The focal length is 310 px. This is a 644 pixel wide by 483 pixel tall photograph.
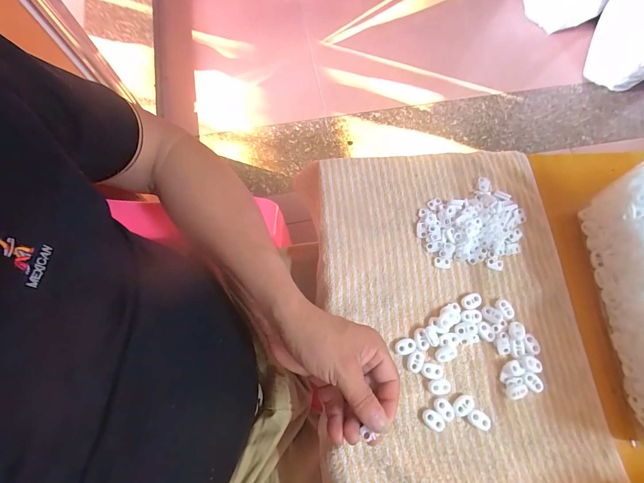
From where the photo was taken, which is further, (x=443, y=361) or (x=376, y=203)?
(x=376, y=203)

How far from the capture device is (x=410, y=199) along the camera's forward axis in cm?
37.9

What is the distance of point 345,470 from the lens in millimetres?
294

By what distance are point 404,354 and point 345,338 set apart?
0.099m

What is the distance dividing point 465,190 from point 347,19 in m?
1.120

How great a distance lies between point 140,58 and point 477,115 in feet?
3.708

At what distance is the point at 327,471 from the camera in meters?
0.300

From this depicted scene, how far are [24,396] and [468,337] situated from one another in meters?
0.364

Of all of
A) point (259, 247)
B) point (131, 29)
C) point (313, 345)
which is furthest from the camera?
point (131, 29)

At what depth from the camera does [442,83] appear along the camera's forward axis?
42.48 inches

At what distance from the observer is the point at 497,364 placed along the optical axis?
32.5cm

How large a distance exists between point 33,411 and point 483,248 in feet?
1.349

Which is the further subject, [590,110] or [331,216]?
[590,110]

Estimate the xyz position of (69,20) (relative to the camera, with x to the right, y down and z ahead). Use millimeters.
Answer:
(-455, -399, 550)

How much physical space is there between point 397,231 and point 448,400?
18.7cm

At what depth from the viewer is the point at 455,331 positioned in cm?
32.9

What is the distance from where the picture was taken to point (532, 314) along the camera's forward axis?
0.344 meters

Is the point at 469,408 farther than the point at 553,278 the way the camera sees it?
No

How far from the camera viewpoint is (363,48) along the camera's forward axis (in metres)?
1.093

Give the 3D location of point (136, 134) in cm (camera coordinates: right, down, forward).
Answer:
(-17.9, -10.3, 29.5)

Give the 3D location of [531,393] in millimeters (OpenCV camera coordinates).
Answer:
(218, 158, 318)

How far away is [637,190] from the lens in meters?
0.293

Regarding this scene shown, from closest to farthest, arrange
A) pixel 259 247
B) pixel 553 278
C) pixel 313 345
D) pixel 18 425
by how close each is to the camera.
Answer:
1. pixel 18 425
2. pixel 313 345
3. pixel 259 247
4. pixel 553 278
